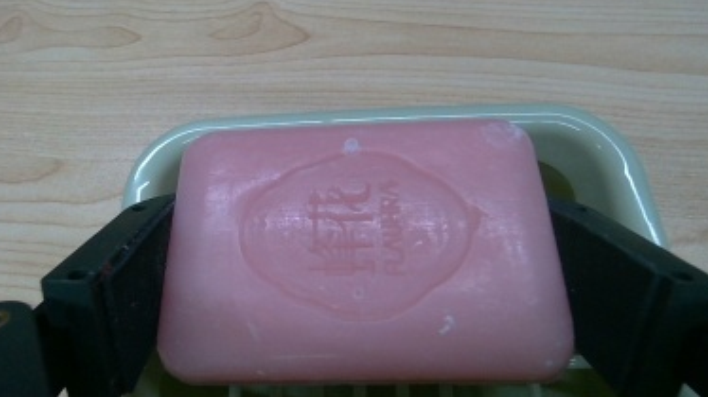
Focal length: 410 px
7 centimetres of clearance, enough for the pink soap bar at (364,265)?
=> yes
Need to know how long the pink soap bar at (364,265) is before moving on. Use a full sentence.
=> The longest visible dimension of the pink soap bar at (364,265) is 7 centimetres.
In this picture, how far from the camera is the pink soap bar at (364,265)? Use a full sentence.
=> The photo places the pink soap bar at (364,265) at a depth of 7 centimetres.
